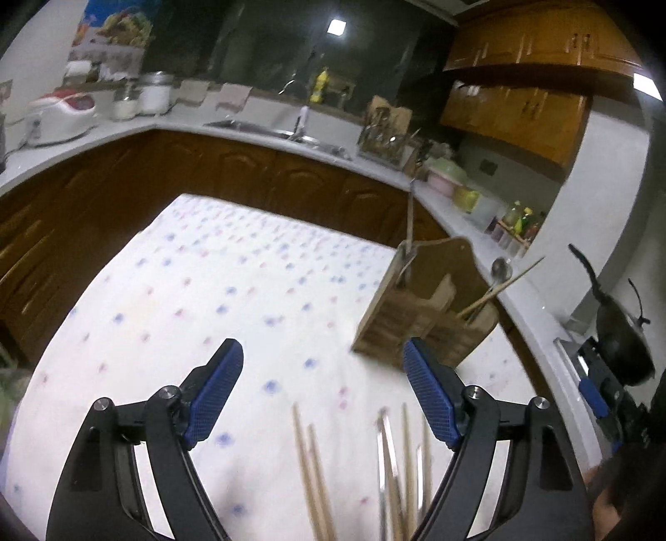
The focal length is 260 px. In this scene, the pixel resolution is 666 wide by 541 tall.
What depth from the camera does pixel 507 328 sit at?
51.5cm

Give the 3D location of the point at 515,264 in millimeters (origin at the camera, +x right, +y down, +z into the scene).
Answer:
(785, -35, 816)

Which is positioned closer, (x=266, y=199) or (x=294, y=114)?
(x=266, y=199)

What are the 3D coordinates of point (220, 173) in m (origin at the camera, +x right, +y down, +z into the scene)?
(-0.505, -0.506, 1.160)

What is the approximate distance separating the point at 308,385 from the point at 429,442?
0.166 meters

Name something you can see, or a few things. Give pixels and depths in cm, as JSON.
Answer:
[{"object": "wooden holder", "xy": [421, 316], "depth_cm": 27.2}, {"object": "bench", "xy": [187, 291], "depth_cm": 31.2}]

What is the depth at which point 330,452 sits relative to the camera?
0.210 m

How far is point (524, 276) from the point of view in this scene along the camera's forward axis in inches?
29.81

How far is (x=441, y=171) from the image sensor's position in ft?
4.798

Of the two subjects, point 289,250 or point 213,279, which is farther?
point 289,250

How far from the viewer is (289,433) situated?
0.215m

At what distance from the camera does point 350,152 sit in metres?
1.538

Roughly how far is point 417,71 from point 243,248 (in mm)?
1938

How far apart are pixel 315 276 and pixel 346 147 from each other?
1431 mm

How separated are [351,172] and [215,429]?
3.953 ft

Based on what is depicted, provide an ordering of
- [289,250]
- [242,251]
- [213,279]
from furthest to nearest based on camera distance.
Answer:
1. [289,250]
2. [242,251]
3. [213,279]

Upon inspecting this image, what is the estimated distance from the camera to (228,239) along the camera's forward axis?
1.436 feet

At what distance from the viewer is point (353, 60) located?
53.20 inches
